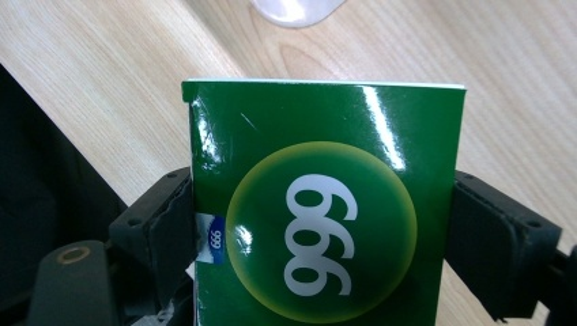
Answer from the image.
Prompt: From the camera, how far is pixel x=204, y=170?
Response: Looks like 84 millimetres.

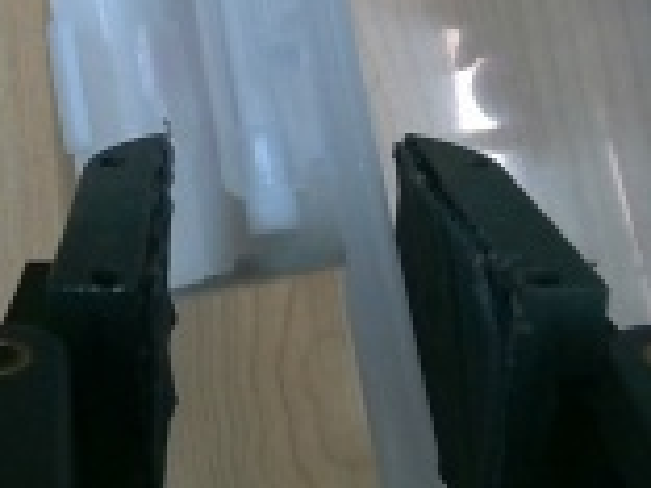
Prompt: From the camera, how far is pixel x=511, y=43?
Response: Looks like 184 millimetres.

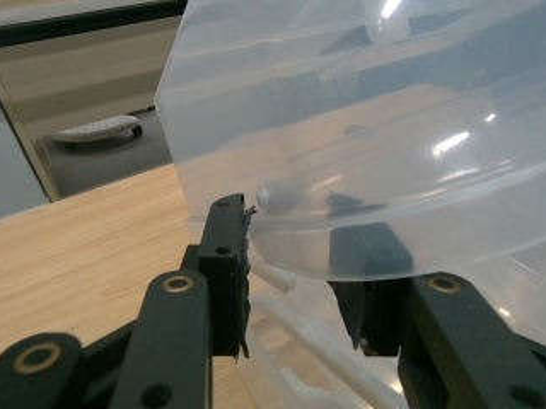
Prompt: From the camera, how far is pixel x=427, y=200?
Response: Looks like 77 millimetres.

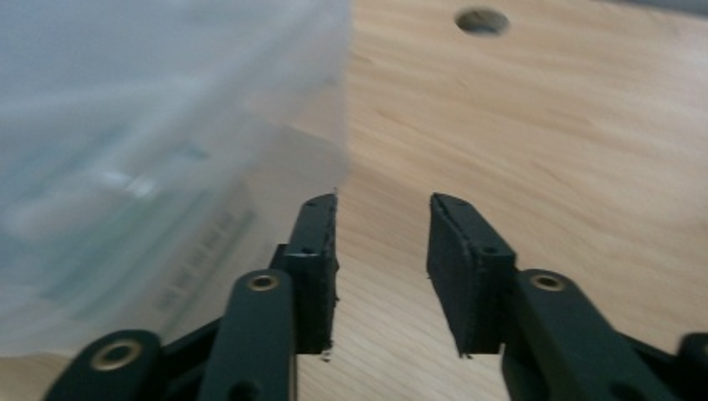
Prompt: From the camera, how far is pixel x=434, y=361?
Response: Looks like 173 millimetres.

